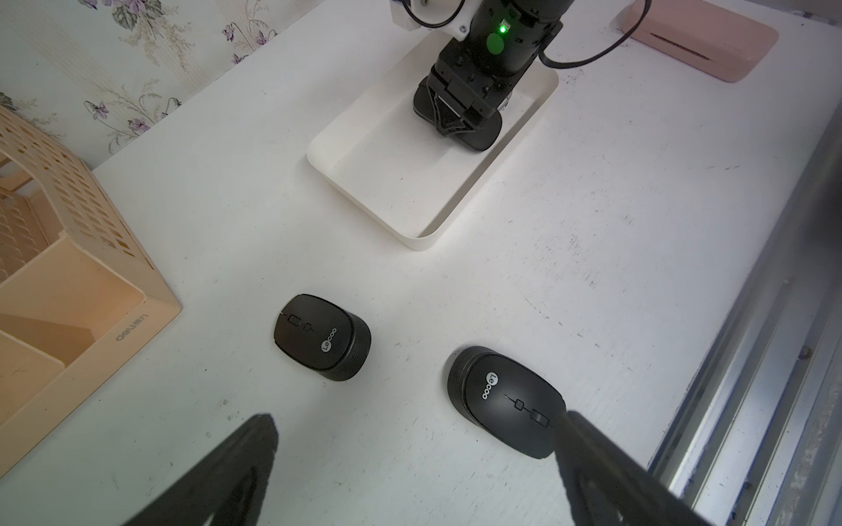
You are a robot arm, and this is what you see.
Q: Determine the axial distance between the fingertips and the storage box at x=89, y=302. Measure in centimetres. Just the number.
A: 18.5
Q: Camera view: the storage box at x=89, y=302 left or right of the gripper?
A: left
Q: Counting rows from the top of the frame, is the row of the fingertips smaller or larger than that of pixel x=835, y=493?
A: smaller
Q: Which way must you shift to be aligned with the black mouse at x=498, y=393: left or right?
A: right
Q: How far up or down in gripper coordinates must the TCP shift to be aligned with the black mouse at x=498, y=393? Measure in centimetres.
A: down: 10.8
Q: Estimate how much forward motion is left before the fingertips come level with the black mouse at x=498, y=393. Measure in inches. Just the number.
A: 4.1
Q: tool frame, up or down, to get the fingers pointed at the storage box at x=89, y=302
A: down
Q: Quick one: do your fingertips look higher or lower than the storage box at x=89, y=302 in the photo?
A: lower
